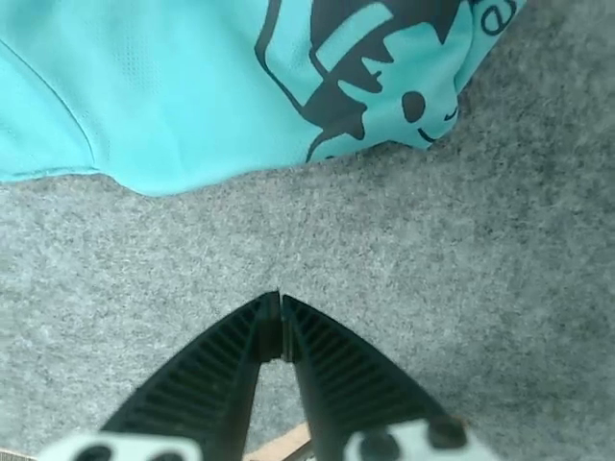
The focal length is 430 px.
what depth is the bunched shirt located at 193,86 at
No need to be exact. Approximately 15 centimetres.
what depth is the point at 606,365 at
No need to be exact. Approximately 22 centimetres.
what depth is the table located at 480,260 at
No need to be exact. Approximately 20 centimetres.
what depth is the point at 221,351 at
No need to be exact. Approximately 10 centimetres.
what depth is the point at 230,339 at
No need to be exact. Approximately 11 centimetres.
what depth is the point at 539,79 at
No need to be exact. Approximately 17 centimetres.
